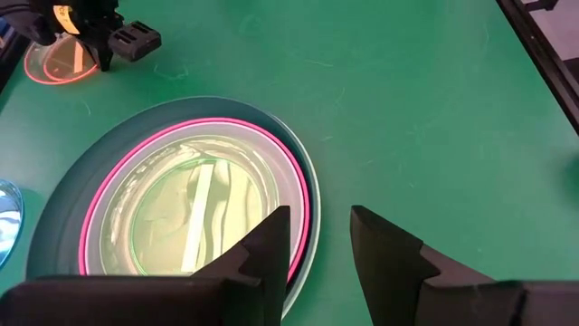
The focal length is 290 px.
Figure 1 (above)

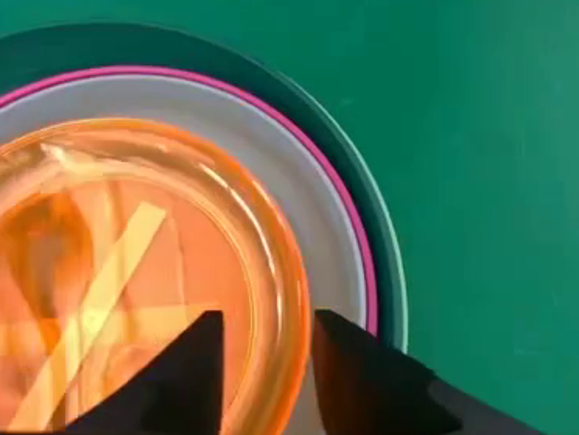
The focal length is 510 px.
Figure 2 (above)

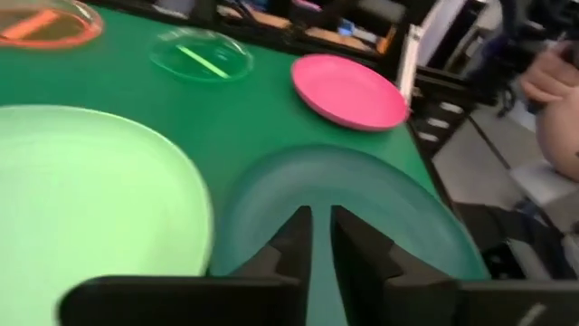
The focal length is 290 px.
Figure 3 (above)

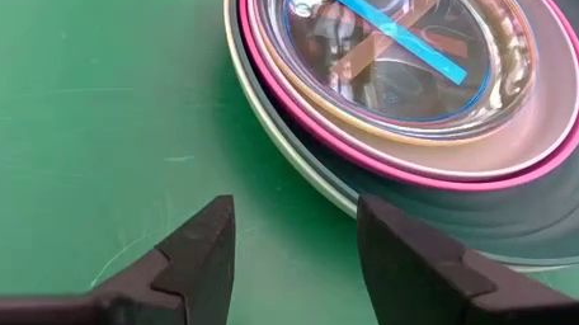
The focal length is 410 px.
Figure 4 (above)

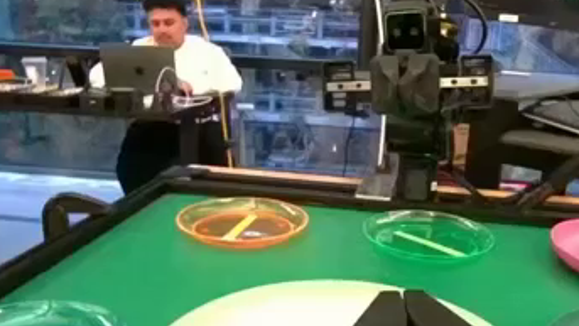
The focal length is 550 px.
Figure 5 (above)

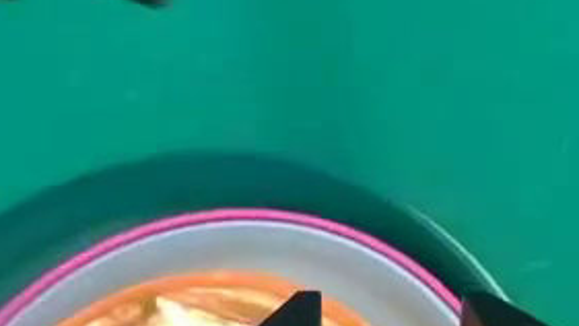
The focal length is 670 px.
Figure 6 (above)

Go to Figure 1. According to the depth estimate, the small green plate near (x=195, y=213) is 26.7cm from the camera.
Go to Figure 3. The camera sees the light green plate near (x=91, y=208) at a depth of 22.2cm.
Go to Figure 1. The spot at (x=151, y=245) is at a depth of 25.9cm.
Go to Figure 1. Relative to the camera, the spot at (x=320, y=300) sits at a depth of 23.0cm.
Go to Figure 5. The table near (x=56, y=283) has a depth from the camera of 52.5cm.
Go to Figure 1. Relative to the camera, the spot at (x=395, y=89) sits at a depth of 31.1cm.
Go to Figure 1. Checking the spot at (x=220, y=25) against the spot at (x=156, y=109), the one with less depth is the spot at (x=156, y=109).
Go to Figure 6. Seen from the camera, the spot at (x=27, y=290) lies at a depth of 23.3cm.
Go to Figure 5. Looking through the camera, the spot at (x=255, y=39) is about 341.1cm away.
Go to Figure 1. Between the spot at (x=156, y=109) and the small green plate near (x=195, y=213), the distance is 11.5cm.
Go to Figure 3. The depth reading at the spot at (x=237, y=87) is 42.3cm.
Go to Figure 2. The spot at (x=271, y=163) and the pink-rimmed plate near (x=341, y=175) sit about 2.6cm from each other.
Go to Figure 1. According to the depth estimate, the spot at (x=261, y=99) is 33.9cm from the camera.
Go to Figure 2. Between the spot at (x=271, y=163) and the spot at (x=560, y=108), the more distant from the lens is the spot at (x=560, y=108).
